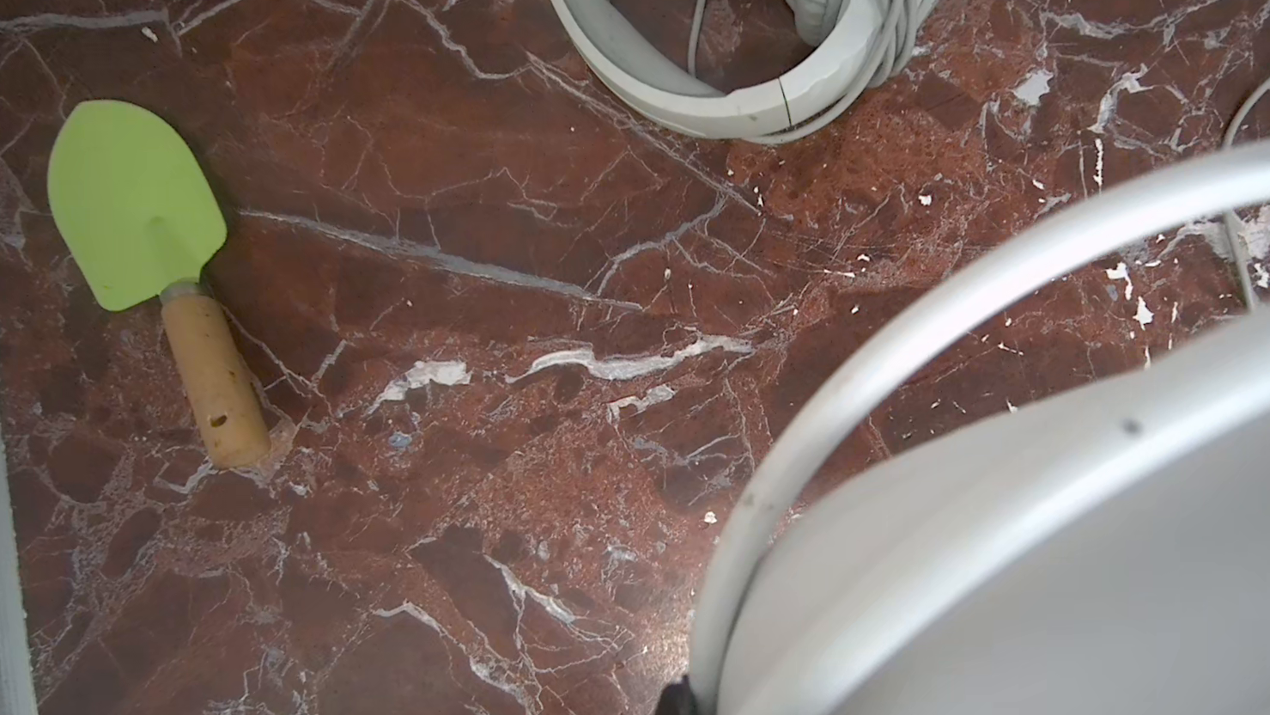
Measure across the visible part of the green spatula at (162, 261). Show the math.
Physical span ≈ 19.5 cm
Endpoints: (80, 105), (265, 455)
Span in the image = √((265 − 80)² + (455 − 105)²) = 396 px
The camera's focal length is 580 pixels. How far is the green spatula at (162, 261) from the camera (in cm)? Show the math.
Depth = focal length × physical span / span in the image = 580 × 19.5 / 396 = 28.6 cm
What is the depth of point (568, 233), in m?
0.297
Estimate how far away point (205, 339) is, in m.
0.271
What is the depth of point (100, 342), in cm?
29.4
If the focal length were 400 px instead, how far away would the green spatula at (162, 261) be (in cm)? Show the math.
Depth = focal length × physical span / span in the image = 400 × 19.5 / 396 = 19.7 cm
